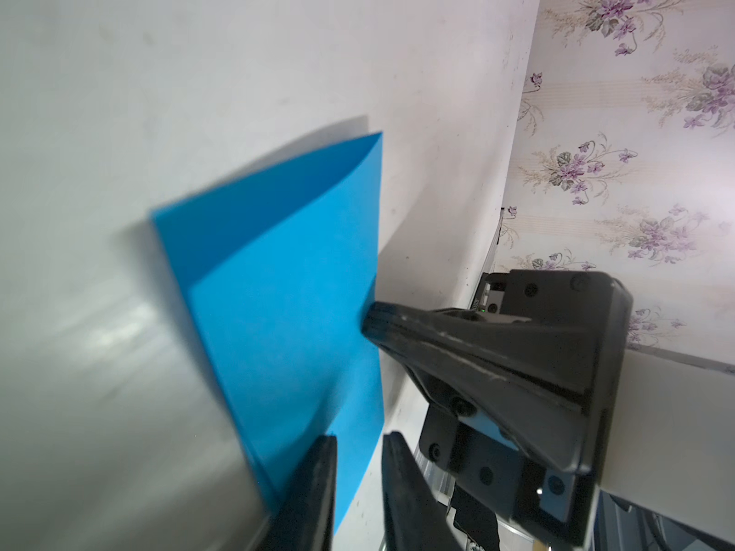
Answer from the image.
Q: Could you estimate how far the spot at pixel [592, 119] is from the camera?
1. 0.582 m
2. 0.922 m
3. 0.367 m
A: 1.
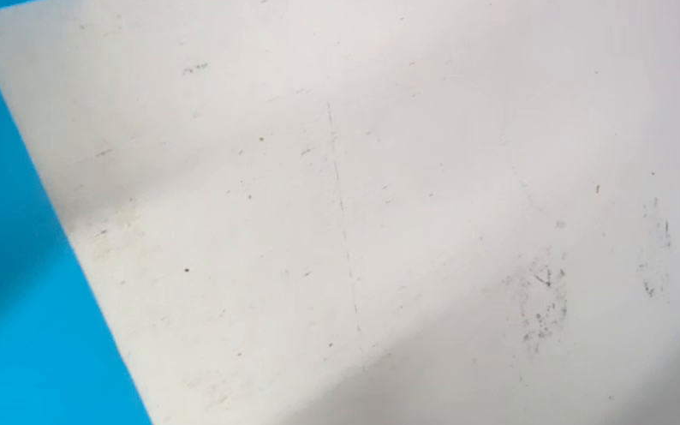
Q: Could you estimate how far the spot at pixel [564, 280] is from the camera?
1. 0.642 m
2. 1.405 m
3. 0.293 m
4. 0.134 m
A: 3.
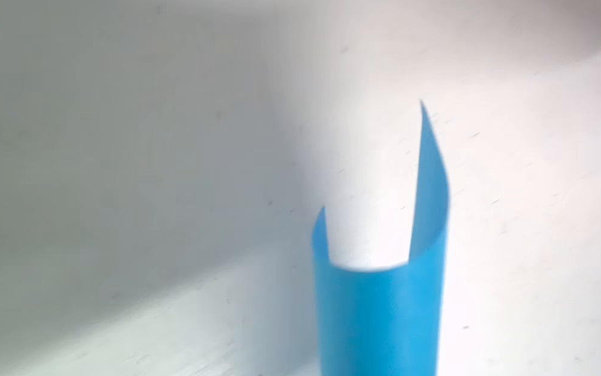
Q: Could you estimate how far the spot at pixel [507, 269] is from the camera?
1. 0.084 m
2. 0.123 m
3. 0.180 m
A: 3.
